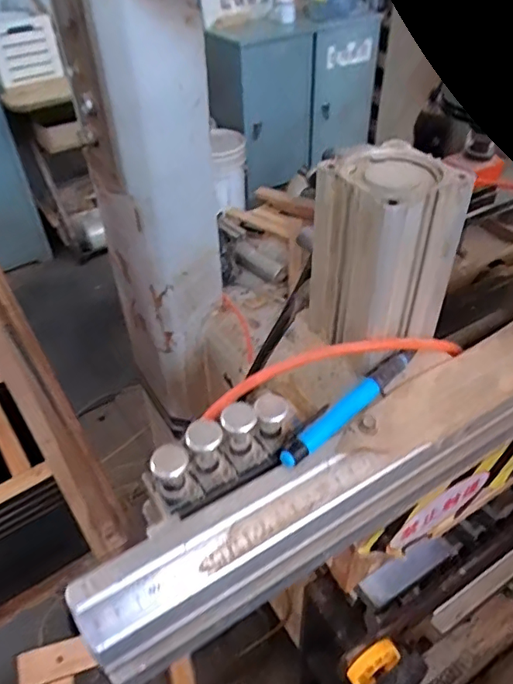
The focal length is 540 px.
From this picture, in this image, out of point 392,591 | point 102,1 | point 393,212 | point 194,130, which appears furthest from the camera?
point 194,130

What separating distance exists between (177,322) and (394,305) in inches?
26.88

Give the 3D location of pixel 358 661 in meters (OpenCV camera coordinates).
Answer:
(0.088, 0.275, 0.462)

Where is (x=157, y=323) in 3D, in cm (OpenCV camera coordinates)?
(-17.9, -3.3, 96.9)

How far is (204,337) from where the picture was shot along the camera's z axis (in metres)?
1.015

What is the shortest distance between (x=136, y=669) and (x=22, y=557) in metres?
0.588

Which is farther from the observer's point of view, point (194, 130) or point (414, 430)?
point (194, 130)

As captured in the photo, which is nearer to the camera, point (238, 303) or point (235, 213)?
point (238, 303)

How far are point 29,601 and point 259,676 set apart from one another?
0.753 meters

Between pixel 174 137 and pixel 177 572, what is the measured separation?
0.612 meters

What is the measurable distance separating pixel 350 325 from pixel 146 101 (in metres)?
0.497

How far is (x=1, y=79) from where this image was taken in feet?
7.085

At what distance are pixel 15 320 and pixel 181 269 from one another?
1.226 ft

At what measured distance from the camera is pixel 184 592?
264mm

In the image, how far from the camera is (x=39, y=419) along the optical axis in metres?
0.668

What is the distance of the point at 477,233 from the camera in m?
0.806

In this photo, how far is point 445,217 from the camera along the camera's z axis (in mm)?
298

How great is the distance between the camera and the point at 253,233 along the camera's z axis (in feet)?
3.710

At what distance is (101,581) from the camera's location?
25.6 cm

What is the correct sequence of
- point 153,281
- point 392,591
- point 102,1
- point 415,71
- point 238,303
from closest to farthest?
point 392,591 < point 102,1 < point 153,281 < point 238,303 < point 415,71

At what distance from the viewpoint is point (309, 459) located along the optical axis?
0.986 ft

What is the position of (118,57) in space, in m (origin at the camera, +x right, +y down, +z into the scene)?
(-0.165, -0.340, 0.638)

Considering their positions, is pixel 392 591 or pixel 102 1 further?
pixel 102 1
